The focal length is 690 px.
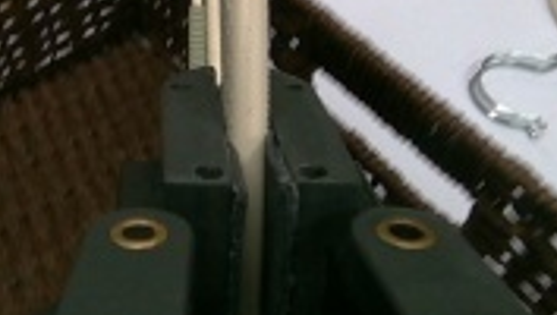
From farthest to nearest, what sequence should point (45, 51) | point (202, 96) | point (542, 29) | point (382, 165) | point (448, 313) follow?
1. point (542, 29)
2. point (45, 51)
3. point (382, 165)
4. point (202, 96)
5. point (448, 313)

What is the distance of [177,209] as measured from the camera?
0.08m

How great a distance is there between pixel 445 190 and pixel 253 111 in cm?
28.6

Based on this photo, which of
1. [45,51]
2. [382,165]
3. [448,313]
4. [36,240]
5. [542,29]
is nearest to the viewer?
[448,313]

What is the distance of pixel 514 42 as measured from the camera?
0.43 metres

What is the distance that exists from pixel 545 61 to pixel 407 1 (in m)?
0.09

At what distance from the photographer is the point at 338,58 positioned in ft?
0.83

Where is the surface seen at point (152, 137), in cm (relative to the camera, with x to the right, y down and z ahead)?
(-6.7, -1.1, 35.4)

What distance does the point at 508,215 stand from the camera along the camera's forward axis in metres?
0.23

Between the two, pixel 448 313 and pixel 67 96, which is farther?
pixel 67 96

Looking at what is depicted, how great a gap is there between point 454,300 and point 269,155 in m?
0.03

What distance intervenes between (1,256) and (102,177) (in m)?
0.06

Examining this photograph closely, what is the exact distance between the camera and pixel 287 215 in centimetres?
8.3

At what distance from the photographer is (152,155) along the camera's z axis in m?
0.35

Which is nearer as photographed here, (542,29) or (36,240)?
(36,240)

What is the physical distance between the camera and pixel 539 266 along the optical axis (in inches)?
9.01

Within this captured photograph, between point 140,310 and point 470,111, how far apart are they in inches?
13.88

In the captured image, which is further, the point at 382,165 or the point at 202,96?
the point at 382,165

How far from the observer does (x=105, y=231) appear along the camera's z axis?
71mm

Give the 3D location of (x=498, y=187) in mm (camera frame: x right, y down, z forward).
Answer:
(65, 8, 224)

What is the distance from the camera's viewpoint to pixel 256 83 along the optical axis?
8.8 centimetres

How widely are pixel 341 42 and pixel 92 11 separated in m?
0.18

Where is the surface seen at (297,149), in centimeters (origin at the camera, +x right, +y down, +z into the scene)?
(0.2, -0.1, 8.8)
